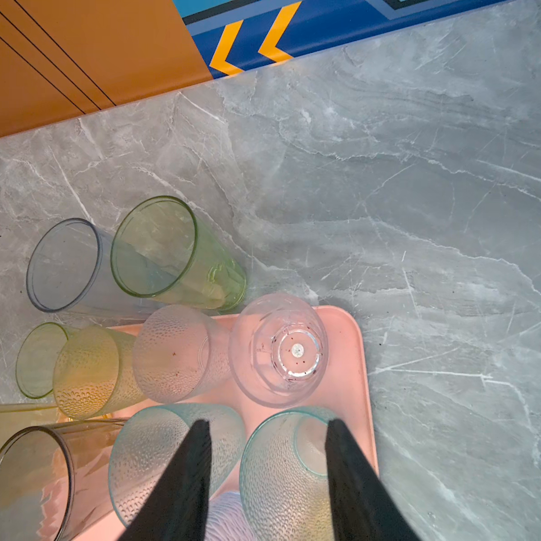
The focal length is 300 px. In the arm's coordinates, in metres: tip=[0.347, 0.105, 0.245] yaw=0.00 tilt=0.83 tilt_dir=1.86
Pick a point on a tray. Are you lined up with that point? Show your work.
Tray: at (341, 393)
Where the gripper would land if lowered vertically: (342, 395)
Error right in the picture ≈ 0.000 m
Error up in the picture ≈ 0.002 m
Picture right, in the arm's axes = (cos(yaw), sin(yaw)) = (cos(0.00), sin(0.00)) = (1.000, 0.000)
Picture up, in the arm's axes = (-sin(yaw), cos(yaw)) = (0.000, 1.000)
Move = error right × picture right + error up × picture up = 0.000 × (1.000, 0.000) + 0.002 × (0.000, 1.000) = (0.000, 0.002) m
Target = tip + move = (0.347, 0.105) + (0.000, 0.002) = (0.347, 0.107) m
Distance to move = √(0.000² + 0.002²) = 0.002 m
Lined up (within 0.02 m)? 0.002 < 0.02, so yes
